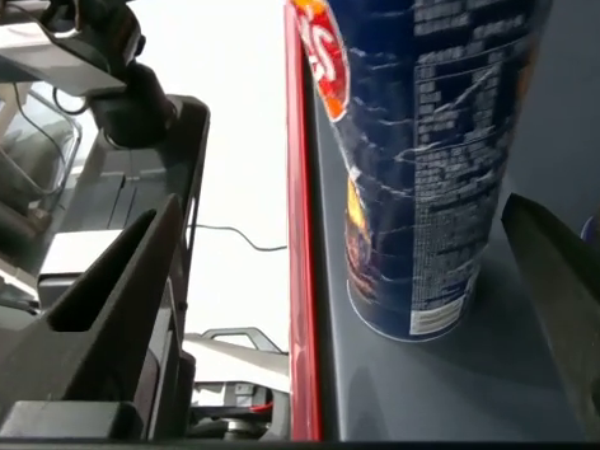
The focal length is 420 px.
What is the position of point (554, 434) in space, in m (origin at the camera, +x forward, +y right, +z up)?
(0.185, 0.114, -0.094)

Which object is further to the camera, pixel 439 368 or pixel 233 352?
pixel 233 352

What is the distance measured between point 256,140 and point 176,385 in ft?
4.135

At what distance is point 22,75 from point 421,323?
0.484 metres

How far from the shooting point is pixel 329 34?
0.308ft

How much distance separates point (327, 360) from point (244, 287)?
104.4 cm

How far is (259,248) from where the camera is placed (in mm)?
1325

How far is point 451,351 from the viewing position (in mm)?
216

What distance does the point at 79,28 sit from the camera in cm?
40.1

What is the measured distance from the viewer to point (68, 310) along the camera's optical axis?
0.287ft

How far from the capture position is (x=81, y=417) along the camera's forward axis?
0.208 feet

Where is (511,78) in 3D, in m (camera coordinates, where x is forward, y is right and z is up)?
(0.099, 0.051, 0.035)

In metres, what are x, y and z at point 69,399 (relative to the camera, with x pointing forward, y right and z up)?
(0.070, -0.038, -0.029)

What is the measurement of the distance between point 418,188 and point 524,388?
0.457 ft

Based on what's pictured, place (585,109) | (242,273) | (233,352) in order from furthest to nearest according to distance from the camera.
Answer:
(242,273), (233,352), (585,109)

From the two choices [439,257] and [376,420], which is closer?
[439,257]

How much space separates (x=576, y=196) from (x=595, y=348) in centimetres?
20.9

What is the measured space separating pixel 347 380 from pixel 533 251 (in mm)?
141

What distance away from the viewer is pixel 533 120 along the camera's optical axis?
293mm

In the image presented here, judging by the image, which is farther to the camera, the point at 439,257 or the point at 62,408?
the point at 439,257

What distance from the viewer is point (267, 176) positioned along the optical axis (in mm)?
1488

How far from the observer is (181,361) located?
0.457 meters

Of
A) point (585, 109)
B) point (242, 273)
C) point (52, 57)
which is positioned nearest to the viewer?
point (585, 109)
